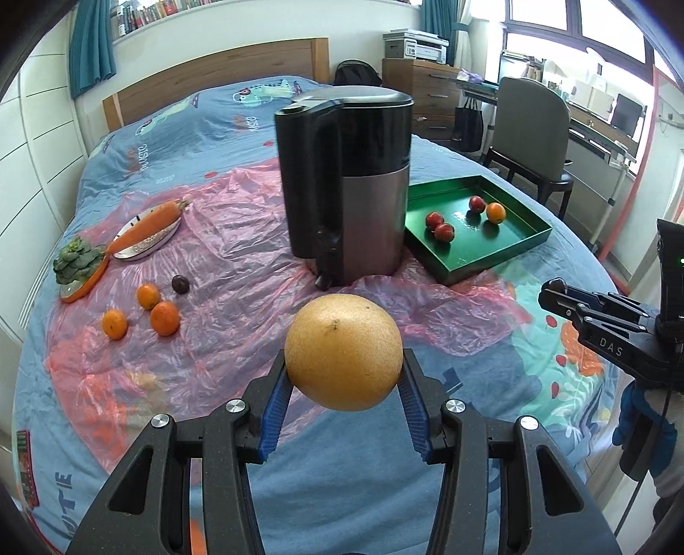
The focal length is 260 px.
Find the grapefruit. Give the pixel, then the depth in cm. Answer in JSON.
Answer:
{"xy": [343, 351], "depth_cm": 9.1}

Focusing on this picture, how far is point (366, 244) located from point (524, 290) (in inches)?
9.76

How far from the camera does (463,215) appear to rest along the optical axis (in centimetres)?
44.5

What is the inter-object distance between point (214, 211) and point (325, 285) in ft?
1.018

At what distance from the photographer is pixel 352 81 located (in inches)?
52.91

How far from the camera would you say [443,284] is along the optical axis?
12.91 inches

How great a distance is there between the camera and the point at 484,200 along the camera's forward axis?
488mm

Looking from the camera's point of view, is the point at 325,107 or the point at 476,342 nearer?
the point at 325,107

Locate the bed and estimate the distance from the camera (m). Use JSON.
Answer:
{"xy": [313, 491], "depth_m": 0.180}

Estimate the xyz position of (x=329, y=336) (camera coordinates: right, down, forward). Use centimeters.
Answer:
(-0.5, 1.7, 9.2)

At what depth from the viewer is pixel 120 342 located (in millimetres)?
277

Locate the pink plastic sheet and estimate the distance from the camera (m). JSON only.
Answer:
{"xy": [240, 308], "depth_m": 0.315}

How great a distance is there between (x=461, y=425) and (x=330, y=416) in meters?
0.191

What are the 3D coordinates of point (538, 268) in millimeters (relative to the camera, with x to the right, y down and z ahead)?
(326, -34, 350)

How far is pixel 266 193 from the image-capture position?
0.485m

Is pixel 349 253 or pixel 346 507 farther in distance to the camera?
pixel 349 253

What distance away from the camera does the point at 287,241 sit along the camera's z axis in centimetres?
39.0

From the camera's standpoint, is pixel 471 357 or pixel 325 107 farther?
pixel 471 357

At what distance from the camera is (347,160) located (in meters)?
0.224

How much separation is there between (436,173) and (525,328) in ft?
1.440
